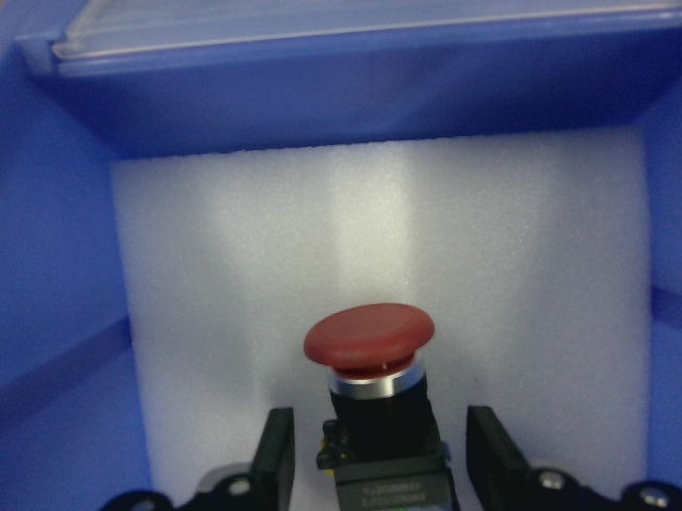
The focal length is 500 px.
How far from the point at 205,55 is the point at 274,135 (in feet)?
0.128

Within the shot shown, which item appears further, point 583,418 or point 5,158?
point 583,418

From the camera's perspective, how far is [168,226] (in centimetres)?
17.0

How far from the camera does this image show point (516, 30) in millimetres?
120

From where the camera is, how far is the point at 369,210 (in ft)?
0.552

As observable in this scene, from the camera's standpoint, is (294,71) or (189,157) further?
(189,157)

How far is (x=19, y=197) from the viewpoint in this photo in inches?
4.81

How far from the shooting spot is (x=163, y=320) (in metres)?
0.175

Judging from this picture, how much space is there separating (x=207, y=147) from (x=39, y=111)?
0.160 ft

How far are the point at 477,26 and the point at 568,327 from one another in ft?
0.343

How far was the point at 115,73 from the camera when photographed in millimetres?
126

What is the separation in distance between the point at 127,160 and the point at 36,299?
59 millimetres

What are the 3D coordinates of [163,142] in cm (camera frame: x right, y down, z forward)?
(-5.8, -3.6, 15.9)

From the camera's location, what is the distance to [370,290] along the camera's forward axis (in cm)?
17.2

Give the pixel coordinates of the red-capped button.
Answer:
(370,339)

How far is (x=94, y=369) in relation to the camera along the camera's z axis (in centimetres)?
15.2

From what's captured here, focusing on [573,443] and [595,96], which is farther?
[573,443]

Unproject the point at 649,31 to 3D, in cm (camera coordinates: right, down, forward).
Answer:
(7.5, -5.5, 12.0)
